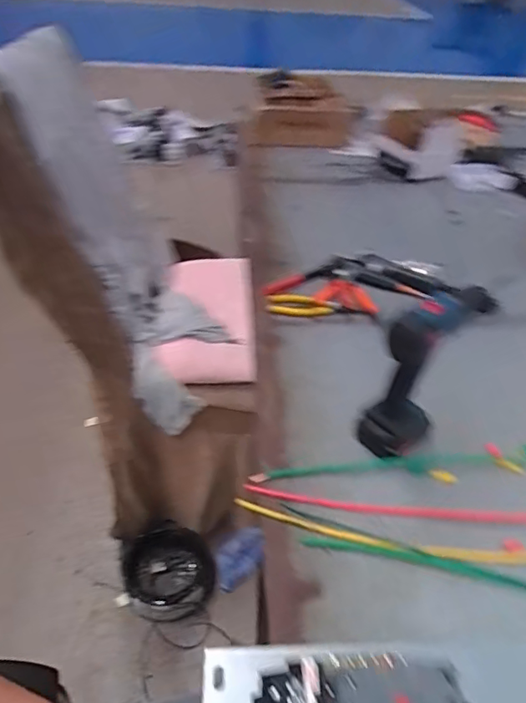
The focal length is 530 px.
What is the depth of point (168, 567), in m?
1.139
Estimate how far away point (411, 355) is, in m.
0.619
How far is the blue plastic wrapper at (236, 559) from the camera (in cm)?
69.5
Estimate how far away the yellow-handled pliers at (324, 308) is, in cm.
91.7
